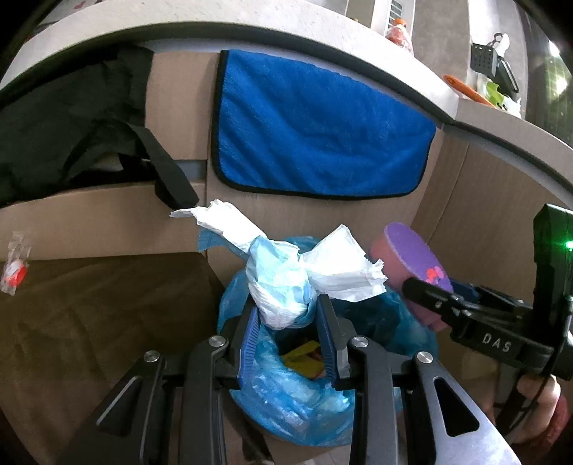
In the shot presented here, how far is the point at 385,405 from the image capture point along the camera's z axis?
44 millimetres

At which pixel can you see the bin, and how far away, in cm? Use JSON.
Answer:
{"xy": [286, 411], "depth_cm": 12.8}

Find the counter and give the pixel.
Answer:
(214,21)

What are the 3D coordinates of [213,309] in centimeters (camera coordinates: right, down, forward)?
(-8.0, 7.5, 22.4)

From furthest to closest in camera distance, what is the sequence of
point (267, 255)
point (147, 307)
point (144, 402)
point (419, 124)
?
1. point (419, 124)
2. point (147, 307)
3. point (267, 255)
4. point (144, 402)

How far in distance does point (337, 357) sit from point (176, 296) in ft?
0.68

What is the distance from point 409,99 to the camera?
0.874ft

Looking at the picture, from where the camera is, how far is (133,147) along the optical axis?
0.16m

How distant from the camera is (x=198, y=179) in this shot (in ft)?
0.79

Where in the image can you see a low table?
(89,304)

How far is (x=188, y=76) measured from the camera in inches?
6.41

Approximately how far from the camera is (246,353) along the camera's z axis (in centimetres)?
7.8

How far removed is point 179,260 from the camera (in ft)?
0.88

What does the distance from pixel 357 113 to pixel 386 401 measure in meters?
0.29

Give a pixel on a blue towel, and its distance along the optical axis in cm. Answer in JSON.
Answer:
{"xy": [322, 132], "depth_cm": 24.0}

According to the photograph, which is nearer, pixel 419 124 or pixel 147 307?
pixel 147 307

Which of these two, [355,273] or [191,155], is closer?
[355,273]

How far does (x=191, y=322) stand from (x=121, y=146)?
19.4 cm

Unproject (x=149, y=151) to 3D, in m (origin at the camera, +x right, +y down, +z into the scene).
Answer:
(-0.130, -0.085, 0.167)

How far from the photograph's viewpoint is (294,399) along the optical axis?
0.14 m

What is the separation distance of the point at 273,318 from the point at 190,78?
23.5 centimetres
